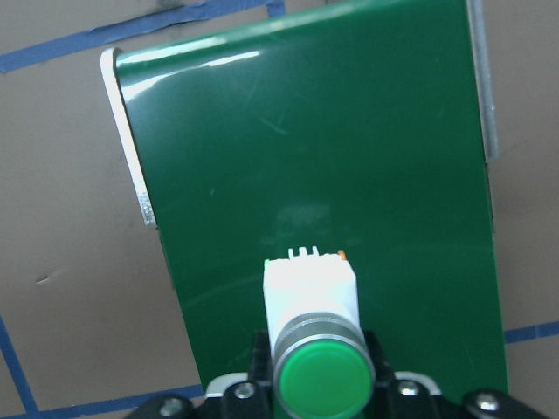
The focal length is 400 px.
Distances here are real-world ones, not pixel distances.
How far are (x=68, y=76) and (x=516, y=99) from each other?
269 mm

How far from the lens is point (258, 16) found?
23.4 centimetres

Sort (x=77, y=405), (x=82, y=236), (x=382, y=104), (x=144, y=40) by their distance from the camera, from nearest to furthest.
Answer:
(x=382, y=104) → (x=144, y=40) → (x=82, y=236) → (x=77, y=405)

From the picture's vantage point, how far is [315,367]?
11.3 cm

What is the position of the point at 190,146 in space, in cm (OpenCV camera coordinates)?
(-4.1, -2.7, 17.9)

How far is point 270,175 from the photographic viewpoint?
7.06 inches

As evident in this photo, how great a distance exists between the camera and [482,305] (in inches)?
7.26

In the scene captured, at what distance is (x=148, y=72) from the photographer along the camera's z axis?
174 mm

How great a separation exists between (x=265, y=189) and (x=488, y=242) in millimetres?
102

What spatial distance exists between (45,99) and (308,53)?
17.8 cm

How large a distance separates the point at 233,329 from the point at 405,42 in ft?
0.49

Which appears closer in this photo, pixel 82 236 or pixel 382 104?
pixel 382 104

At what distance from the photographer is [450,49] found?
165mm

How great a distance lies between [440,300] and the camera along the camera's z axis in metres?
0.18

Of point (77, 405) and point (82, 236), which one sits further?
point (77, 405)

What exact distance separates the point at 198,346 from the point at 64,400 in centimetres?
16.9

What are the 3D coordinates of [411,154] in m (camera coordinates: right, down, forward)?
(0.055, -0.022, 0.174)

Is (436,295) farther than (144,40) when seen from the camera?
No

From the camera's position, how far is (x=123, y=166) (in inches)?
10.08

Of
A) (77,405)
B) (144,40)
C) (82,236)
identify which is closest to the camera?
(144,40)

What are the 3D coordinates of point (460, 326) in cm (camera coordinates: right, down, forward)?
(8.2, 5.6, 18.7)

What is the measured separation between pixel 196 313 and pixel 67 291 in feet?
0.44

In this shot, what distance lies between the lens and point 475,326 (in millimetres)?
187
